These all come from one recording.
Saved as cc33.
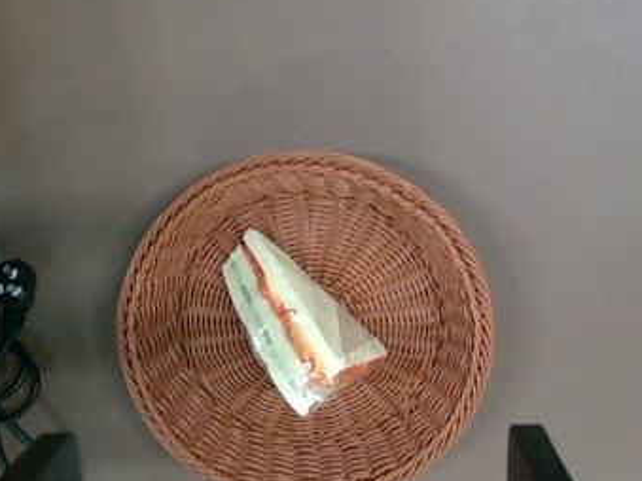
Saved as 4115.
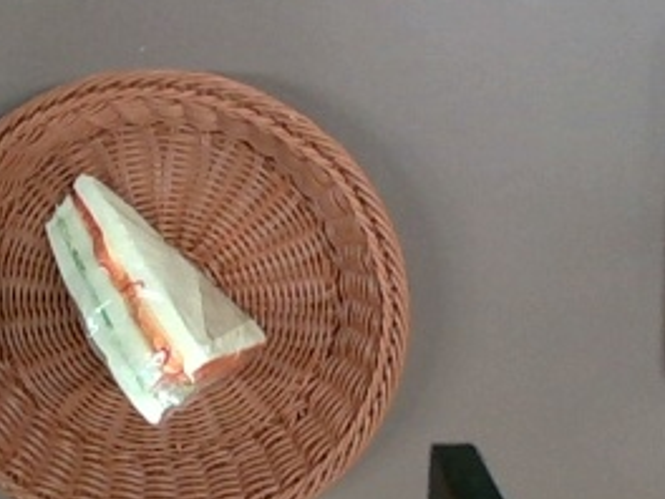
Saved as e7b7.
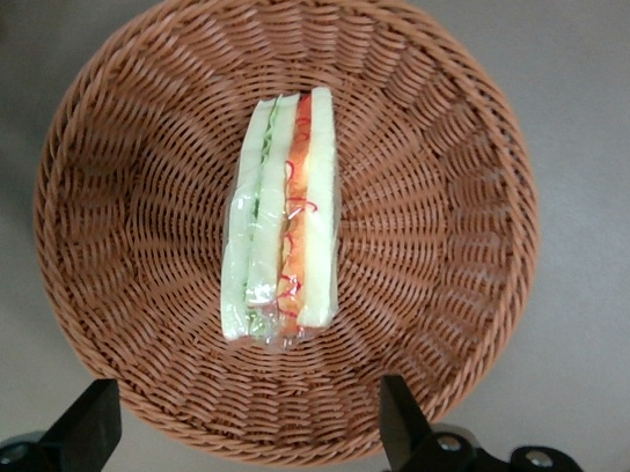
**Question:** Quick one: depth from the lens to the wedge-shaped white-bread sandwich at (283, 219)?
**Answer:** about 214mm

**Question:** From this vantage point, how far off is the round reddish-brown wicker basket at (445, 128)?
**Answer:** about 269mm

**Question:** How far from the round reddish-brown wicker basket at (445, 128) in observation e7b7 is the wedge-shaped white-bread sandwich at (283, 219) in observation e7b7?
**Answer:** about 121mm

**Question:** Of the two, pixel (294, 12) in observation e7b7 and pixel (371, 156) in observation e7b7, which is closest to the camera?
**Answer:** pixel (294, 12) in observation e7b7

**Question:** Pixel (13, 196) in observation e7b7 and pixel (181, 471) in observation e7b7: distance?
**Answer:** about 246mm

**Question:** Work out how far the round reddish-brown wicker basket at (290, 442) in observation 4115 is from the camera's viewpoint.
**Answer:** about 627mm

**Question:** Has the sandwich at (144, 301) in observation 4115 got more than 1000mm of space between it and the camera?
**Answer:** no

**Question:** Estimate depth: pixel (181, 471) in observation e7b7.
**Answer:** about 356mm

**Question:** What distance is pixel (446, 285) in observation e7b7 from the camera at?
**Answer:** about 299mm

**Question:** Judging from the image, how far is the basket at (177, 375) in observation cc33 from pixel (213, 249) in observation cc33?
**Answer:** about 110mm

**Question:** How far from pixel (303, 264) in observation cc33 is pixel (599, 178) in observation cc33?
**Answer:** about 255mm

